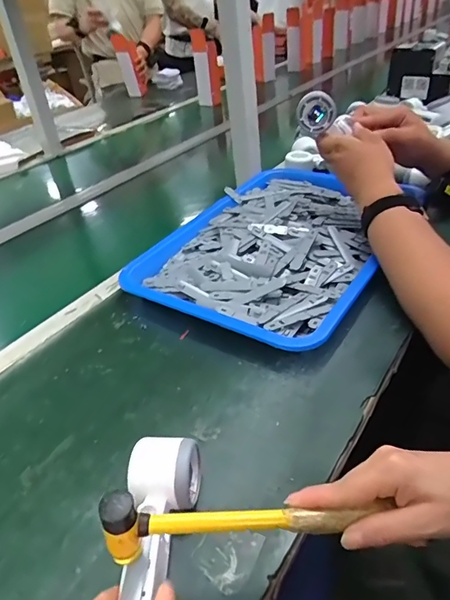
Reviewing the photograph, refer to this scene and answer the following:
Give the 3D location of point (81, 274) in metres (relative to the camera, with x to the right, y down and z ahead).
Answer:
(-0.533, -0.094, 1.664)

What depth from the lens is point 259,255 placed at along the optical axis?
64.8cm

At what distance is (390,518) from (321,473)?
121 millimetres

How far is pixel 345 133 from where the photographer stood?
2.246 ft

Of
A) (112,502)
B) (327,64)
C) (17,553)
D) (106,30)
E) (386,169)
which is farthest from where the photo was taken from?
(327,64)

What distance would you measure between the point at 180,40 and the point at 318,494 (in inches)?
98.24

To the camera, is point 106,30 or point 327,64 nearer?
point 106,30

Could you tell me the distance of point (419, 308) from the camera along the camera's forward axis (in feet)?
1.857

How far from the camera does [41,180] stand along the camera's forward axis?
1.311m

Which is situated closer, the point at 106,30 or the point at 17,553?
the point at 17,553

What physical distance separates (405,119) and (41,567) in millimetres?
730

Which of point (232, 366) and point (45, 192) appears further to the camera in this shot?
point (45, 192)

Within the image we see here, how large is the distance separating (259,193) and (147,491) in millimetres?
595

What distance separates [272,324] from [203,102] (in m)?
1.344

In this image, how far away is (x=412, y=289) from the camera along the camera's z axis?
575mm

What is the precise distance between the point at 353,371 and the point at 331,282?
0.139 metres

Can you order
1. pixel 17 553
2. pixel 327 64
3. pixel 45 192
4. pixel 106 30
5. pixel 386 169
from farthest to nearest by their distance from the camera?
pixel 327 64 → pixel 106 30 → pixel 45 192 → pixel 386 169 → pixel 17 553

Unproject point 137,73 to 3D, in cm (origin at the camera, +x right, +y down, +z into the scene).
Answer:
(-35.6, -92.7, 183.0)

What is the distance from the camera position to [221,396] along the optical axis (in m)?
0.503

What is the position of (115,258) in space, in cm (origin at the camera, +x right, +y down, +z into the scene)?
(-45.3, -16.9, 184.7)

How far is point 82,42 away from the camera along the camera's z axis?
1.964 metres

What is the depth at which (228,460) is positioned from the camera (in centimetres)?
43.7

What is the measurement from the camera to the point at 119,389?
1.716 ft
